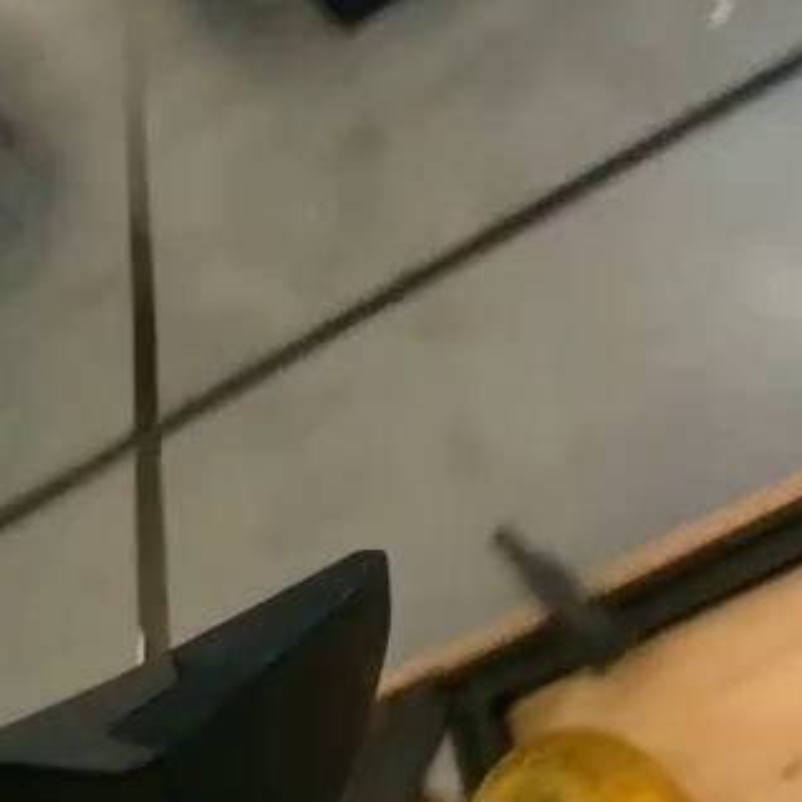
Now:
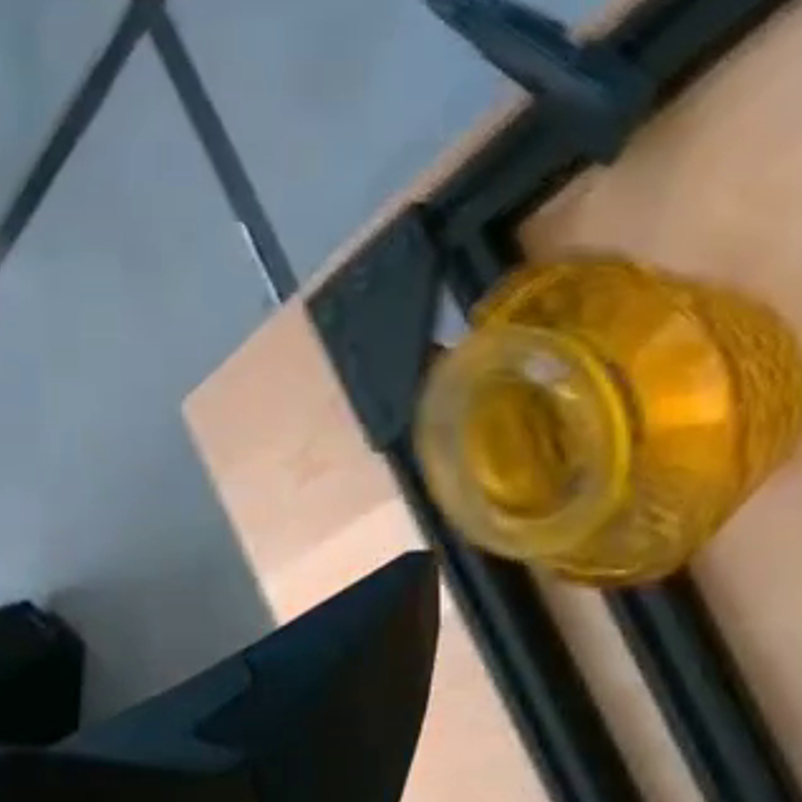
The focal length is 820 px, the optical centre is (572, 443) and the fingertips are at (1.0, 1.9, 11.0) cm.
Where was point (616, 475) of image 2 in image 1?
out of view
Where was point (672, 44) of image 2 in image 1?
[659, 605]
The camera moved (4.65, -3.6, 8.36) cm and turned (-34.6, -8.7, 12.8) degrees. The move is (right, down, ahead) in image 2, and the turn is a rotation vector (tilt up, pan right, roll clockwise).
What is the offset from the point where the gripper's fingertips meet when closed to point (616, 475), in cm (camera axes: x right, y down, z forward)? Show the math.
In image 1: out of view, so can't triangulate
Depth by eye ≈ 14.9 cm
Right of the camera = (x - centre x) · depth / focal length = (616 - 572) · 14.9 / 820 = 0.8 cm
Down from the camera = (y - centre y) · depth / focal length = (475 - 443) · 14.9 / 820 = 0.6 cm
From the fingertips = (right, down, depth) - fingertips = (0.8, 0.6, 14.9) - (1.0, 1.9, 11.0) = (-0.2, -1.3, 3.9) cm
Would closing now pinch that exact spot? no
